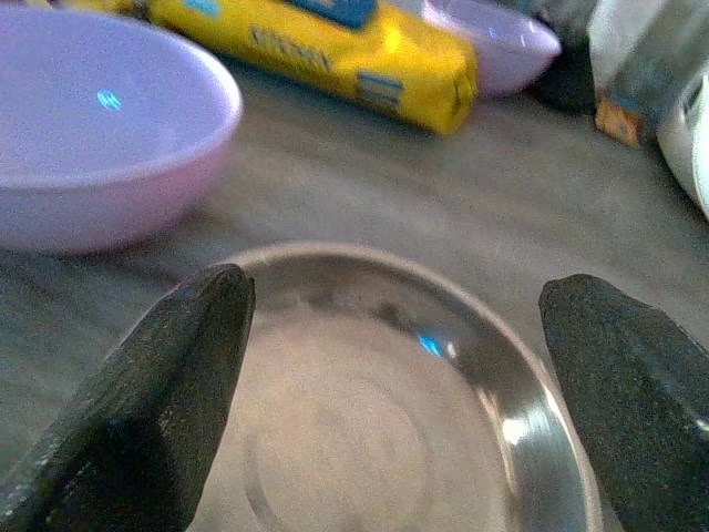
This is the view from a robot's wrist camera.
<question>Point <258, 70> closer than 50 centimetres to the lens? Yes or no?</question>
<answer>yes</answer>
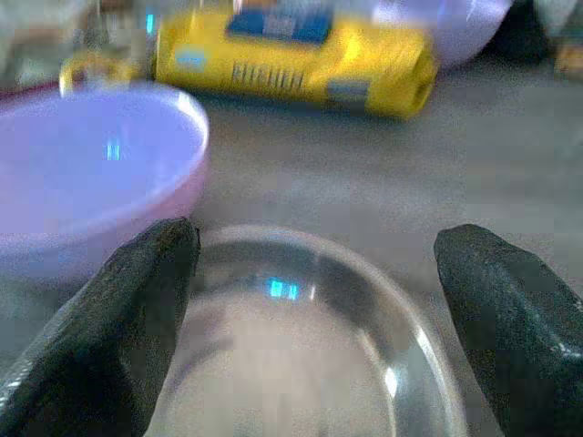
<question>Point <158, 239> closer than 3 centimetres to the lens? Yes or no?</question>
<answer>no</answer>
